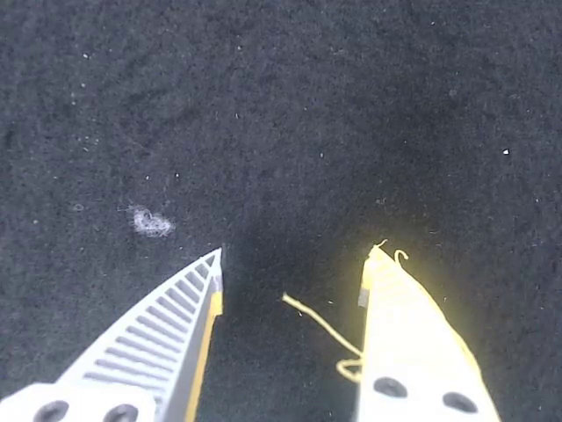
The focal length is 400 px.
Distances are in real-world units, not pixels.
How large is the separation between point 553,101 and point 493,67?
3.2 centimetres

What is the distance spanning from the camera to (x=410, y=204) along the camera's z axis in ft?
0.52

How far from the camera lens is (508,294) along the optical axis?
161mm

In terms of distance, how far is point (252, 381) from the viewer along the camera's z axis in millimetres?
148

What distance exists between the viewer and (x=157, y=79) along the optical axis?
5.67 inches

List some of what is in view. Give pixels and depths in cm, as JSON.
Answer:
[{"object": "small pale fleck", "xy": [150, 221], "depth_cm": 14.2}]

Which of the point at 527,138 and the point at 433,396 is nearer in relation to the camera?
the point at 433,396

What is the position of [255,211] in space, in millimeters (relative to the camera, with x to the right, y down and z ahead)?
(-6, 2, 149)

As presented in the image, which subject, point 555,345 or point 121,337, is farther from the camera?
point 555,345

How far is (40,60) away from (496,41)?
0.18m

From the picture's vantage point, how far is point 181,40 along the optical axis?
14.6cm

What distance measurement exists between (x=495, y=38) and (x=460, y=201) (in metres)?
0.07

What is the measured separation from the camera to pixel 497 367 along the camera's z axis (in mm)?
150

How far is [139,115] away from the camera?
14.3 centimetres

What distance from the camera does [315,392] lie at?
0.15 m

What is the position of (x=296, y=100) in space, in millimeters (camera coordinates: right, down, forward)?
(9, -40, 152)

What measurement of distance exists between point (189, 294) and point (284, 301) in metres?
0.05
